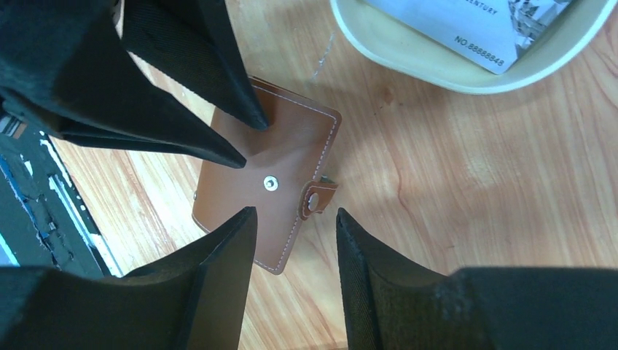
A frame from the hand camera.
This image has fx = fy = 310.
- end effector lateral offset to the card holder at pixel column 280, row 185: left by 0.9 centimeters
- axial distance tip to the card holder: 2.8 centimeters
